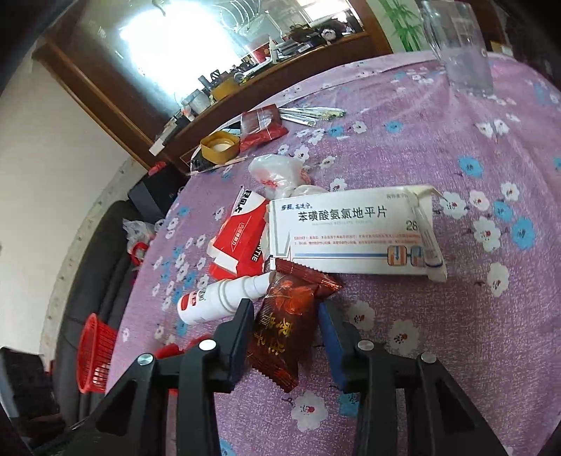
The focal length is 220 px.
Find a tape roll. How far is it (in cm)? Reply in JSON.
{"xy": [219, 147], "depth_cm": 36.5}
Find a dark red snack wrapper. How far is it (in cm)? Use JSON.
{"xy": [284, 316], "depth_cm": 11.0}
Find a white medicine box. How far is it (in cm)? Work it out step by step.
Location: (354, 232)
Edges: (356, 189), (358, 274)
Apparent span = sqrt((358 - 356)**2 + (274 - 189)**2) = 85 px
Physical span ~ 5.0 cm
Depth = focal length * physical span / apparent span = 220 * 5.0 / 85 = 12.9 cm
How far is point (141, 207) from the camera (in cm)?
103.1
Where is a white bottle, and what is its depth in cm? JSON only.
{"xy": [224, 298], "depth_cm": 15.5}
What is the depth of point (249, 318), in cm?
10.3
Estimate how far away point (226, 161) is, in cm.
37.1
